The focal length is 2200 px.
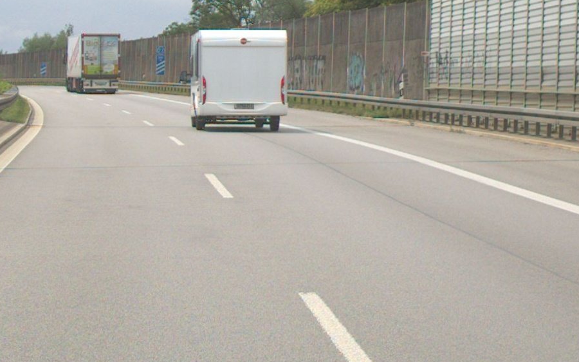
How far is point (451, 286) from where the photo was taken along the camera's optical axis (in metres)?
16.5

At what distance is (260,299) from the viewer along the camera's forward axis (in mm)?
15364

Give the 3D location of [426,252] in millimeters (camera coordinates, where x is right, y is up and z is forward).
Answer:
(1196, -619, 19438)

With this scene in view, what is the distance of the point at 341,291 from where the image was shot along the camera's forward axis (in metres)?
16.1

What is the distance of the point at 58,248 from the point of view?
19390 mm

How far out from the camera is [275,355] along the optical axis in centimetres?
1223

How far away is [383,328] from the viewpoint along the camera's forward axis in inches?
538

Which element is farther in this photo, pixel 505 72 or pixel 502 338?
pixel 505 72

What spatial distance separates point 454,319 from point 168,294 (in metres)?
2.26

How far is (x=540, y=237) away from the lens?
71.1ft

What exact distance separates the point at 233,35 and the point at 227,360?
1733 inches

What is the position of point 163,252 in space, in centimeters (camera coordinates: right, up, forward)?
(-109, -61, 1901)

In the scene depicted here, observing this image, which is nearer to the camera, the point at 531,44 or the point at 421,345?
the point at 421,345

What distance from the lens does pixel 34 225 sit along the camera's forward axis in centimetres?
2230

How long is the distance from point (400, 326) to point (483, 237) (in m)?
7.61

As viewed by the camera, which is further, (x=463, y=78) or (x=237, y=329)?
(x=463, y=78)

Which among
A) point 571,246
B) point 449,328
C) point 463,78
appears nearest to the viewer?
point 449,328

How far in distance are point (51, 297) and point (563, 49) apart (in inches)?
1710

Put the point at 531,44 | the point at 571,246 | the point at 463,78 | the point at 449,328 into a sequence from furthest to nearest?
the point at 463,78 → the point at 531,44 → the point at 571,246 → the point at 449,328

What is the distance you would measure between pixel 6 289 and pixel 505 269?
4.50 meters

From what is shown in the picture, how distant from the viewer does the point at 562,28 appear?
57.7 meters

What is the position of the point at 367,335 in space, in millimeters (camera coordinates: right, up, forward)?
(465, -926, 13381)

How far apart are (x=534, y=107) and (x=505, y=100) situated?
11652 millimetres
